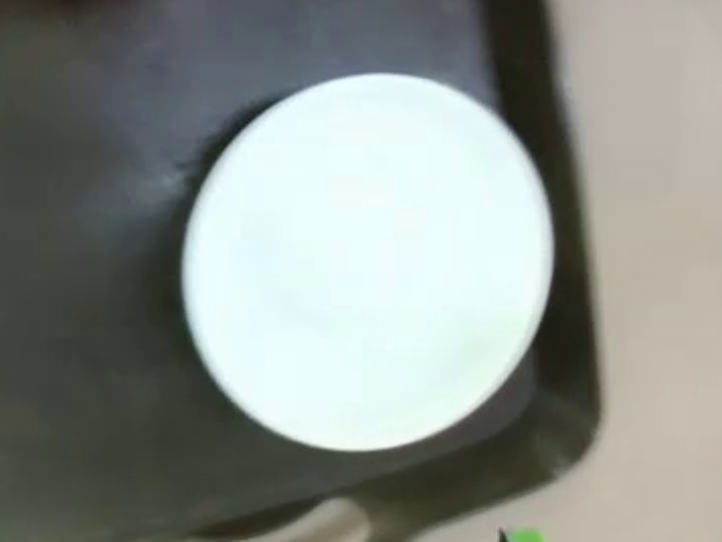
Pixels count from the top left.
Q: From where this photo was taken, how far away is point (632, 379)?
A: 35.0 centimetres
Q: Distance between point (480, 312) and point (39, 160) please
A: 16.6 centimetres
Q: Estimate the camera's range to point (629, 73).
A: 31.9 centimetres
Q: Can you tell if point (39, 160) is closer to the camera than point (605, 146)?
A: yes
